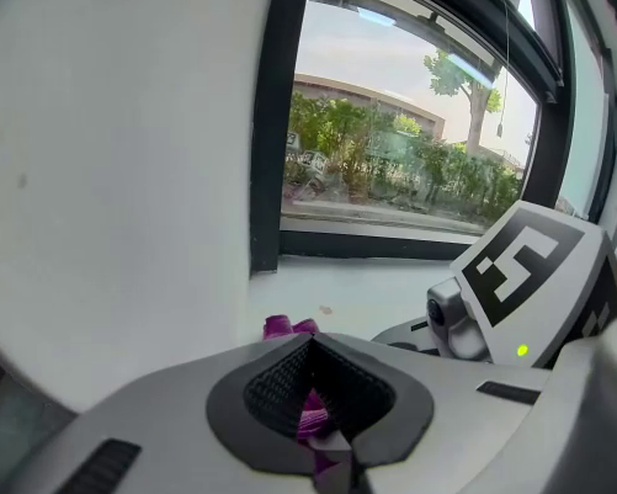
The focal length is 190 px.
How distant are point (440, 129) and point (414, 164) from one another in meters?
0.117

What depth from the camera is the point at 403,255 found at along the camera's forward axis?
386 mm

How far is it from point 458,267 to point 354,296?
0.195 metres

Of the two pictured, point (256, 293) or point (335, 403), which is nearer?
point (335, 403)

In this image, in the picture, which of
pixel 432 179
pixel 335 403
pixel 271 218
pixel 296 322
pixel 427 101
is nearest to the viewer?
pixel 335 403

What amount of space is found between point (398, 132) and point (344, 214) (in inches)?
8.95

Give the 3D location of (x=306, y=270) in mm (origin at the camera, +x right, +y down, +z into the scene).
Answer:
(-4, 40, 316)

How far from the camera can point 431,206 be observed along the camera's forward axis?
17.53 inches

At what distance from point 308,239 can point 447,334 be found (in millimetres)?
270

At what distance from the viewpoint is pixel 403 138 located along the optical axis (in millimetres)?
359

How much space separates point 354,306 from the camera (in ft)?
0.848

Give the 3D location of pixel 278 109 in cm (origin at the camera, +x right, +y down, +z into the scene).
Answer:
(-3.5, -16.2, 18.8)

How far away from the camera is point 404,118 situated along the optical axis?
0.338 meters

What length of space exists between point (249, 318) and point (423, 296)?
0.928 feet

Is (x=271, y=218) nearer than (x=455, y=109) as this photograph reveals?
Yes

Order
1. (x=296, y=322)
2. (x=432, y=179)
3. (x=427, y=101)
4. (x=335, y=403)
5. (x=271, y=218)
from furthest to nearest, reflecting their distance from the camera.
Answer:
1. (x=432, y=179)
2. (x=427, y=101)
3. (x=271, y=218)
4. (x=296, y=322)
5. (x=335, y=403)

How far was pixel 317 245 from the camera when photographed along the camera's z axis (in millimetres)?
344

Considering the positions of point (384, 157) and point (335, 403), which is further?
point (384, 157)

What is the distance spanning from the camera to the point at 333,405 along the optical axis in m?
0.081

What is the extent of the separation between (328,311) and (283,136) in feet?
0.760

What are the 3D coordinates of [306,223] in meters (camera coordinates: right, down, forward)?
(-0.005, -0.046, 0.362)

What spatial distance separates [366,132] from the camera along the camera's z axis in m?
0.348

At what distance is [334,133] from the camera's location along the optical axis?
0.344m
